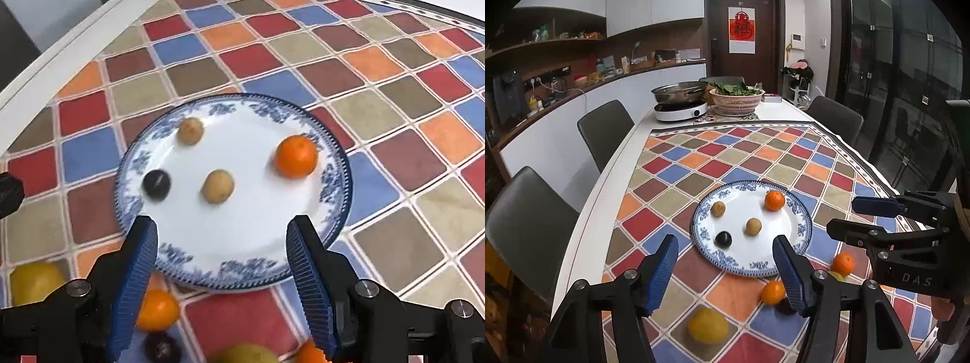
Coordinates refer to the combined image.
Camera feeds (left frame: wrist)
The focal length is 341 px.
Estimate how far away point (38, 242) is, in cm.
28.4
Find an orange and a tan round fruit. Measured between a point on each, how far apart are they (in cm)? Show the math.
Orange: pixel (295, 156), depth ≈ 29.8 cm
Tan round fruit: pixel (216, 186), depth ≈ 29.0 cm
Gap across the image ≈ 7.4 cm
Depth gap = 29.8 - 29.0 = 0.8 cm
Total distance = √(gap across the image² + depth gap²) = √(7.4² + 0.8²) = 7.4 cm
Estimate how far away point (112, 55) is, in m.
0.495
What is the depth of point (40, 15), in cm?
99.1
